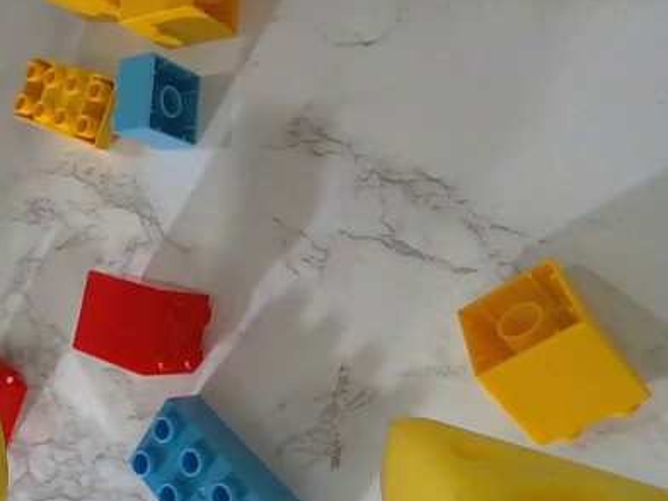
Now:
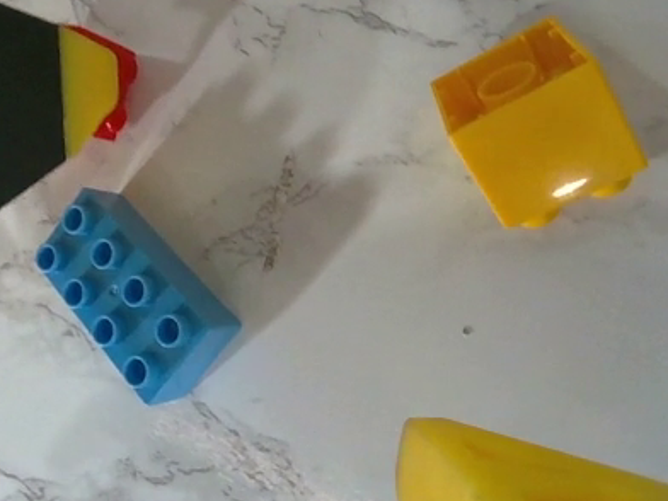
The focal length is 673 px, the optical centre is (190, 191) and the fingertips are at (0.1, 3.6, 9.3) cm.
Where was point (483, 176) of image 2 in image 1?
[511, 408]
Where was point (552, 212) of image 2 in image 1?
[576, 433]
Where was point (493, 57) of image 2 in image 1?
[507, 292]
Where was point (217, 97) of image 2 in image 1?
[275, 311]
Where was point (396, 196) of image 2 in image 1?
[440, 404]
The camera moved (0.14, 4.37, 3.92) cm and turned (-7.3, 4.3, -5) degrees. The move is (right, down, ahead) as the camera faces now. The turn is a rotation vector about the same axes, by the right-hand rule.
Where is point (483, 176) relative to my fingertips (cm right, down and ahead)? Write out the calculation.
Match in image 1: (511, 408)
Lens distortion: small
Without the rotation = (511, 408) rotated by (7.3, -4.3, 5) degrees = (427, 335)
Parallax in y = 335 - 176 = 159 px
Pixels from centre = 335 - 191 = 144 px
Depth = (focal length · move down - pixels from centre · move ahead) / parallax = (673 · 4.37 - 144 · 3.92) / 159 = (2941.01 - 564.48) / 159 = 2376.53 / 159 = 14.9 cm
Right of the camera = (x - centre x) · depth / focal length = (483 - 190) · 14.9 / 673 = 6.5 cm
Down from the camera = (y - centre y) · depth / focal length = (176 - 191) · 14.9 / 673 = -0.3 cm
From the fingertips = (right, down, depth) - fingertips = (6.5, -0.3, 14.9) - (0.1, 3.6, 9.3) = (6.4, -3.9, 5.6) cm
Between the fingers? no
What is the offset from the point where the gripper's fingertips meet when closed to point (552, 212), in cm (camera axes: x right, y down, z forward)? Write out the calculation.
Match in image 1: (576, 433)
Lens distortion: small
Without the rotation = (576, 433) rotated by (7.3, -4.3, 5) degrees = (482, 361)
Parallax in y = 361 - 212 = 149 px
Pixels from centre = 361 - 191 = 170 px
Depth = (focal length · move down - pixels from centre · move ahead) / parallax = (673 · 4.37 - 170 · 3.92) / 149 = (2941.01 - 666.4) / 149 = 2274.61 / 149 = 15.3 cm
Right of the camera = (x - centre x) · depth / focal length = (552 - 190) · 15.3 / 673 = 8.2 cm
Down from the camera = (y - centre y) · depth / focal length = (212 - 191) · 15.3 / 673 = 0.5 cm
From the fingertips = (right, down, depth) - fingertips = (8.2, 0.5, 15.3) - (0.1, 3.6, 9.3) = (8.1, -3.1, 6.0) cm
Between the fingers? no
